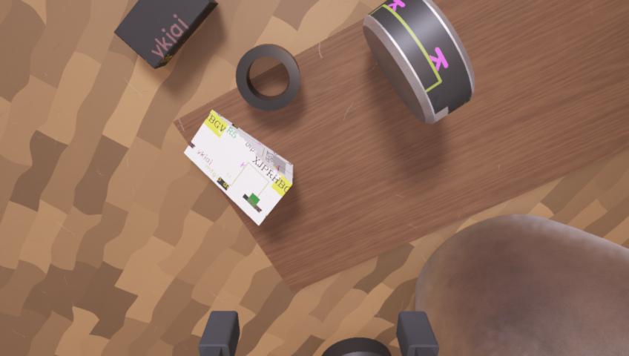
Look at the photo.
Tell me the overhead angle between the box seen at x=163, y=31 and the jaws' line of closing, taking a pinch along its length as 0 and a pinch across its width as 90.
approx. 43°

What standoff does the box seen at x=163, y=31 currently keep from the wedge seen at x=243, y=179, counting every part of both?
approx. 4.7 cm

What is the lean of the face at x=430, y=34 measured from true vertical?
approx. 64°

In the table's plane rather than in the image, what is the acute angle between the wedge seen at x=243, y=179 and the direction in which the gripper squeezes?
approx. 38°

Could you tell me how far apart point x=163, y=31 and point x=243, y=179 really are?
approx. 12.0 cm

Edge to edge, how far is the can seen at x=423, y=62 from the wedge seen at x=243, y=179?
approx. 10.5 cm

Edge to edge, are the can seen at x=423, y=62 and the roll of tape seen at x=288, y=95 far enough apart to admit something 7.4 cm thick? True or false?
false

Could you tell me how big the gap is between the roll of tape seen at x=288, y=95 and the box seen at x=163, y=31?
approx. 3.7 cm

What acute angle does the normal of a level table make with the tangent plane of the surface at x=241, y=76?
approx. 90°

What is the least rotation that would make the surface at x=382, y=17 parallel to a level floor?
approx. 64°

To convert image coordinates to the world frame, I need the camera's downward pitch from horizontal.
approx. 66°

